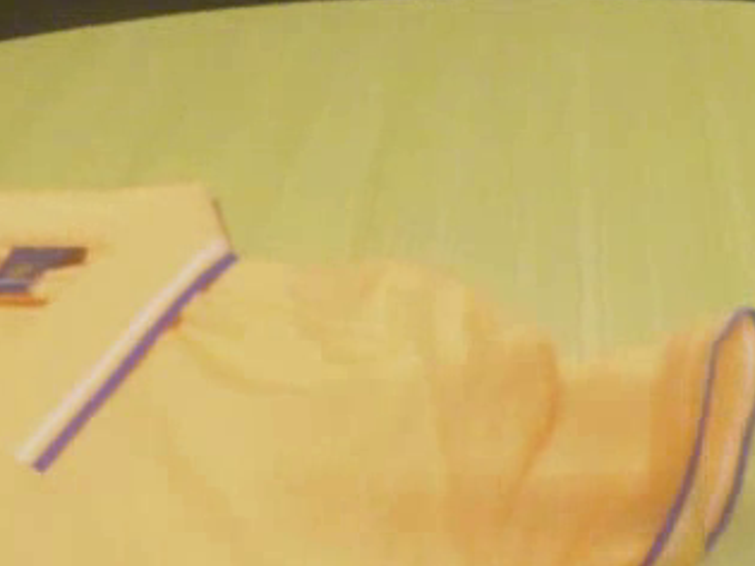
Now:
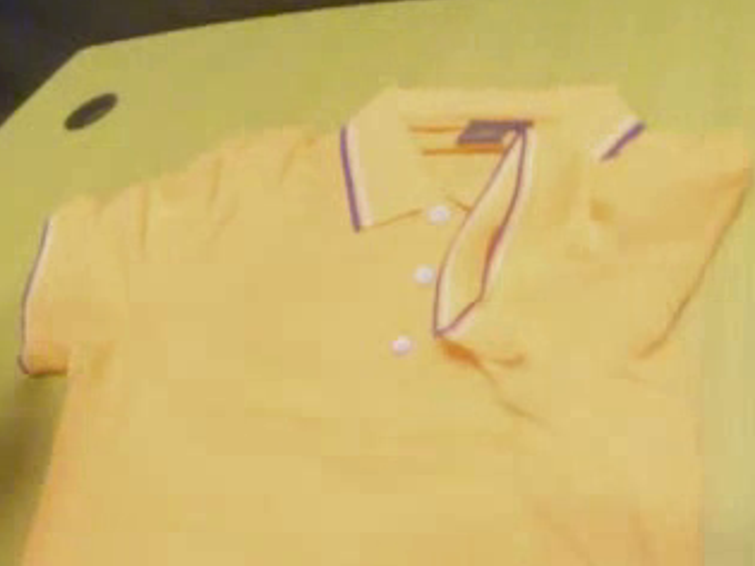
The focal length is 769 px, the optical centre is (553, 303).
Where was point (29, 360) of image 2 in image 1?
out of view
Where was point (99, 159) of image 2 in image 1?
out of view
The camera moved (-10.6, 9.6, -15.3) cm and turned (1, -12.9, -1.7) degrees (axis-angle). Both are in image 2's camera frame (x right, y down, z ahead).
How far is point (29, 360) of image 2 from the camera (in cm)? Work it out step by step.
In image 1: out of view, so can't triangulate
Estimated depth ≈ 34.6 cm
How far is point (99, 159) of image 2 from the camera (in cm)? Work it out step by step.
In image 1: out of view, so can't triangulate
Estimated depth ≈ 50.2 cm
